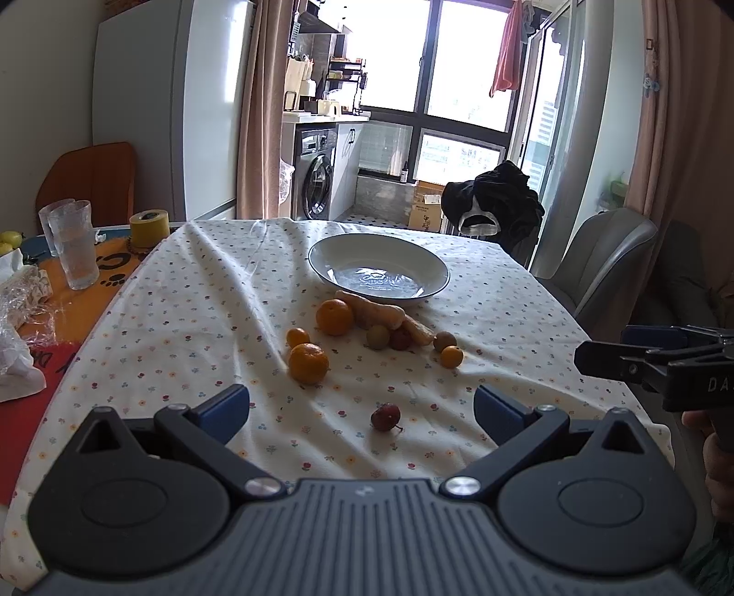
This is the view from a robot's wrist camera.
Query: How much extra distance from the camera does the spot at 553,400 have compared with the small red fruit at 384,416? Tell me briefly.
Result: 52 mm.
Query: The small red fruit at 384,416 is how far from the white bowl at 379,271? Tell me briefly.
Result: About 298 mm.
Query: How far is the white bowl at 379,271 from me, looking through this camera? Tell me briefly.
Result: 542 mm.
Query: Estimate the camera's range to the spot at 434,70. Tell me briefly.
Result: About 2363 mm.
